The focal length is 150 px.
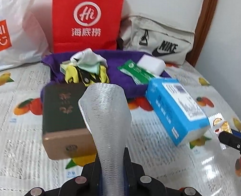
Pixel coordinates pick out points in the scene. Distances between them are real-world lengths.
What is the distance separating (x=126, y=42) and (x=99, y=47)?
0.115 metres

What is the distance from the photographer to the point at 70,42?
449mm

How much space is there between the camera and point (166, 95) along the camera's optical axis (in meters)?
0.295

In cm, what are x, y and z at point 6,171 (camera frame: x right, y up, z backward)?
(-18.3, -11.2, -15.6)

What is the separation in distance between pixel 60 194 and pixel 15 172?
186mm

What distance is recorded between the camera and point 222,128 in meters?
0.179

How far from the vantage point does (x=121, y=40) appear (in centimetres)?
53.1

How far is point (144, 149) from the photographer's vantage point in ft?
0.822

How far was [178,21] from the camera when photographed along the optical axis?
63.9 cm

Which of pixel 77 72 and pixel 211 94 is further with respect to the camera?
pixel 211 94

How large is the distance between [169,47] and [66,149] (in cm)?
52.8

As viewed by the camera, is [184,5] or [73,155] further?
[184,5]

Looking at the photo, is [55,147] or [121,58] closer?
[55,147]

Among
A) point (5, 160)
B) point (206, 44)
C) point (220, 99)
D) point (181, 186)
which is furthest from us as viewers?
point (206, 44)

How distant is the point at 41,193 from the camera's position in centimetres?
5.3

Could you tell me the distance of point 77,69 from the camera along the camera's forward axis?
329 millimetres

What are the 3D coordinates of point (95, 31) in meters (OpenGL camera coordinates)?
(-0.080, 0.226, -0.446)

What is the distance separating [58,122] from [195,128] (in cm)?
23.4

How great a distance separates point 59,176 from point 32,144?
0.079 m

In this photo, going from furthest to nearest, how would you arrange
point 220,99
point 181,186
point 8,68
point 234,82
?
1. point 234,82
2. point 220,99
3. point 8,68
4. point 181,186

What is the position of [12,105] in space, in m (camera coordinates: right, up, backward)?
(-0.246, -0.010, -0.263)

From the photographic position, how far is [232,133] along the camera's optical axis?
0.170 meters

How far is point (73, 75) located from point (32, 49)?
8.03 inches
